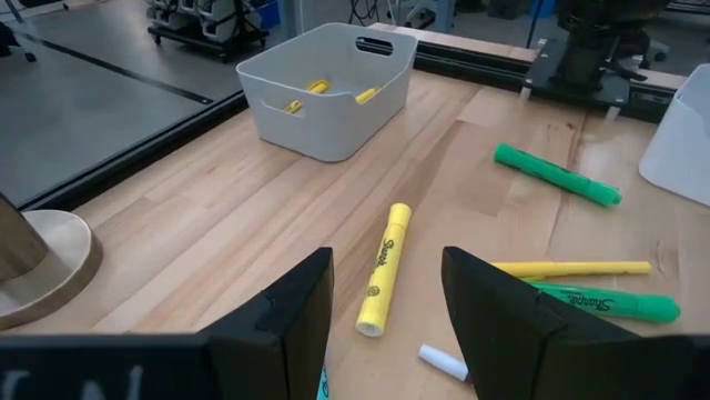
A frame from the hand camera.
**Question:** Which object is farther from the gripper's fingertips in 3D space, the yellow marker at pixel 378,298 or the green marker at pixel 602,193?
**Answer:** green marker

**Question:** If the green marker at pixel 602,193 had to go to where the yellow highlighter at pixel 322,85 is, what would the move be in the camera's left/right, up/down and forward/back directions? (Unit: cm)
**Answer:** 27.6 left, 15.8 up and 17.8 forward

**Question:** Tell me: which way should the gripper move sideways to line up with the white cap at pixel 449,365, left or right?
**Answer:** right

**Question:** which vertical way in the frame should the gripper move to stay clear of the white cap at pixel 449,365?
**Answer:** up

